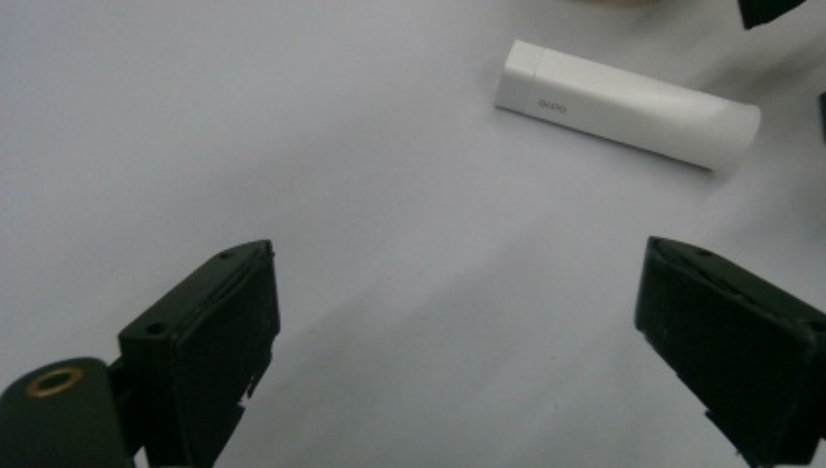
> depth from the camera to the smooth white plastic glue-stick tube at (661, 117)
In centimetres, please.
That's 15.2 centimetres.
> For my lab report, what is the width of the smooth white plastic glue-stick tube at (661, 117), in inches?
0.9 inches or so.
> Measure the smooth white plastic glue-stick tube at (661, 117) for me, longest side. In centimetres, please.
Roughly 9.1 centimetres.
